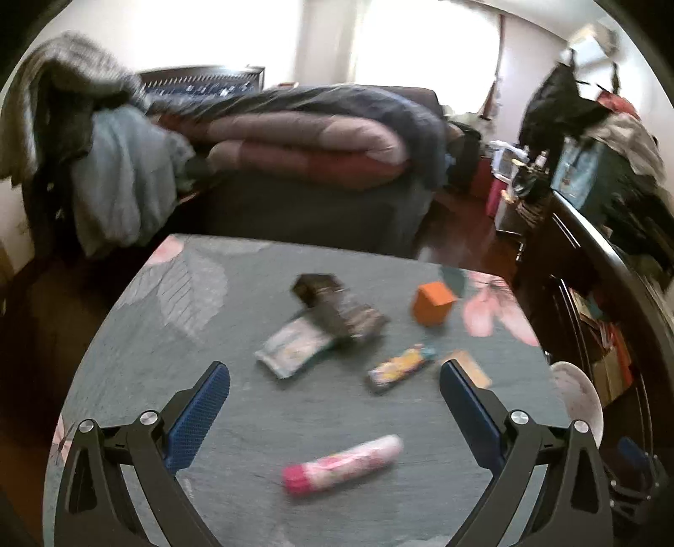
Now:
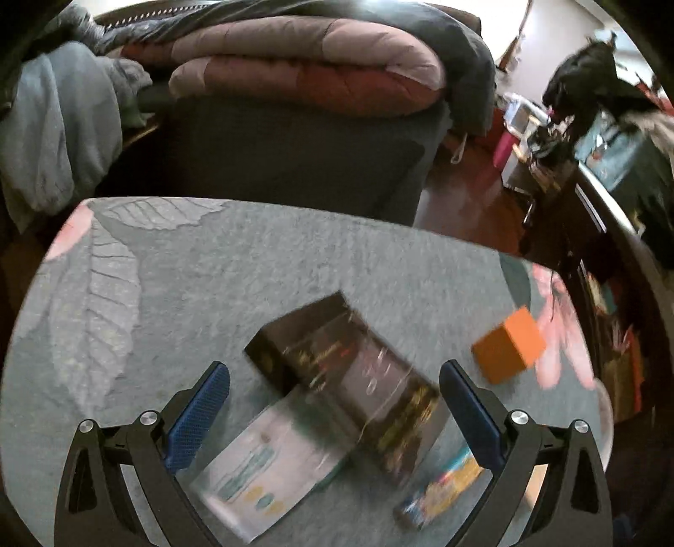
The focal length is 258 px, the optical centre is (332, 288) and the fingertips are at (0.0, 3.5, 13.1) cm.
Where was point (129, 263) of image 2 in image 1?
[218, 269]
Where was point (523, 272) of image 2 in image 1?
[460, 274]
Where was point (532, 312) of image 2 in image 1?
[465, 295]
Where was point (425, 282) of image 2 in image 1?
[381, 279]
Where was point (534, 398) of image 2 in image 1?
[465, 339]
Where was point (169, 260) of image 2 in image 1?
[242, 268]
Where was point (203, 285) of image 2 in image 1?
[264, 278]
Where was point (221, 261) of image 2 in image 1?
[273, 269]
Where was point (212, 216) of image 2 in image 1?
[264, 249]
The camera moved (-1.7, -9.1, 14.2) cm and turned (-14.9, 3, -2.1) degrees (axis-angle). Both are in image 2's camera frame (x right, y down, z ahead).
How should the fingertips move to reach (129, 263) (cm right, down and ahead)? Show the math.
Same point in image 1: (218, 269)
Lens distortion: large, but it mostly cancels out here
Corrected for the turn = (218, 269) rotated by (14.9, -3, 2.1) degrees = (196, 192)
Parallax in y = 192 - 263 = -71 px
Pixels from centre = 192 - 288 = -96 px
Depth = (focal length × move down - pixels from centre × move ahead) / parallax = (258 × (-9.1) - (-96) × 14.2) / (-71) = (-2347.8 - (-1363.2)) / (-71) = -984.6 / (-71) = 13.9 cm
Right of the camera ≈ -14.3 cm
Down from the camera ≈ -1.7 cm
From the fingertips = (right, down, depth) - fingertips = (-14.3, -1.7, 13.9) - (0.0, 3.5, 13.1) = (-14.3, -5.2, 0.8) cm
Between the fingers? no
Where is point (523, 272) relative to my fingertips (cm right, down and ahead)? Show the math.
Same point in image 1: (460, 274)
Lens distortion: too large to triangulate
Estimated depth ≈ 21.7 cm
Right of the camera ≈ 20.2 cm
Down from the camera ≈ -1.6 cm
From the fingertips = (right, down, depth) - fingertips = (20.2, -1.6, 21.7) - (0.0, 3.5, 13.1) = (20.2, -5.1, 8.6) cm
Between the fingers? no
